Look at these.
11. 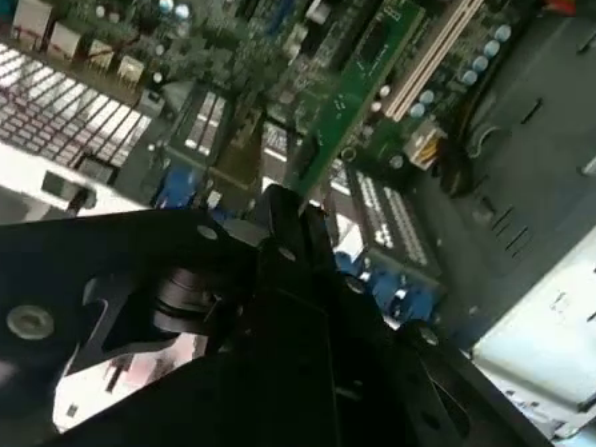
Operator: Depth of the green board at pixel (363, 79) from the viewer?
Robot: 16.3cm.
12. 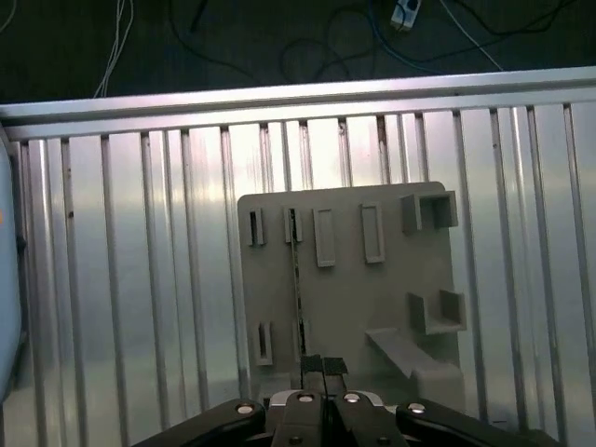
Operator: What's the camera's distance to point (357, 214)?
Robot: 36.3cm.
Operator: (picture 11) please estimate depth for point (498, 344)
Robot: 22.6cm.
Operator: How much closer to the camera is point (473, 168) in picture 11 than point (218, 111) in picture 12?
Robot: 8.4cm.
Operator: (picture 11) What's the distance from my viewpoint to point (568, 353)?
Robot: 22.9cm.
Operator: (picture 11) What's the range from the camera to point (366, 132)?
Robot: 32.5cm.
